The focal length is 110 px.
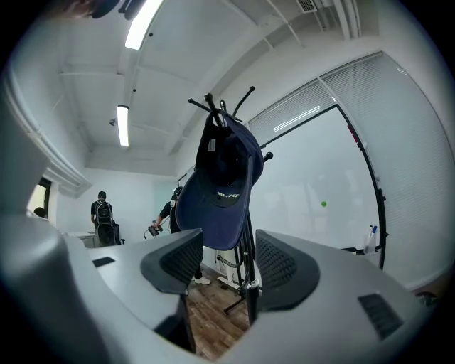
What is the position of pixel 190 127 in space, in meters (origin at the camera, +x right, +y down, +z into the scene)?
(-1.104, -1.543, 2.886)

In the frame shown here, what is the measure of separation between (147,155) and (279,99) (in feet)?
13.714

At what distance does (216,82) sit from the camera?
1.698m

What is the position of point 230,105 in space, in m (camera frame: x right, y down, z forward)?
(0.045, -1.467, 1.892)

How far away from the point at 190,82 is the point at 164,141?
2193 mm

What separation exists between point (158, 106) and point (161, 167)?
2145 millimetres

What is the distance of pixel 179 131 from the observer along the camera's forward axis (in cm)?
286.0

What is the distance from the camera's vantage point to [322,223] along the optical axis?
1.649 ft

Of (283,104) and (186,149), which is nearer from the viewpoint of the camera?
(283,104)

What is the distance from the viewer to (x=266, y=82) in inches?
50.40

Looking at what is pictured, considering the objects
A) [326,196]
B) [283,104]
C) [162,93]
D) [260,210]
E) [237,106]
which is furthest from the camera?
[162,93]

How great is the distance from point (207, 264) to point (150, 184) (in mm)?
2964

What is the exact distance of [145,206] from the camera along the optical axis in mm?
2841

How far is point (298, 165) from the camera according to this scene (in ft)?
2.170

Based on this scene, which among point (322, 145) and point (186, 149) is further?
point (186, 149)

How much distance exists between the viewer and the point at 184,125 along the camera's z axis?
268.6cm

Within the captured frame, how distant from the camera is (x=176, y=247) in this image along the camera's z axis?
0.065 metres
